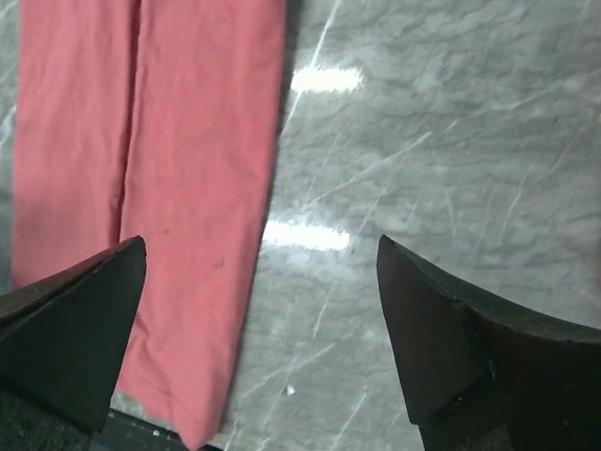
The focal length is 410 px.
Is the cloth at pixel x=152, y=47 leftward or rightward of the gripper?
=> left
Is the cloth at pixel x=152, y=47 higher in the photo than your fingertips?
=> yes
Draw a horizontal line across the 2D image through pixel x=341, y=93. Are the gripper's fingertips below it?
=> yes
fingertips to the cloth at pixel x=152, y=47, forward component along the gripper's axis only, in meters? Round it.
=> 0.20
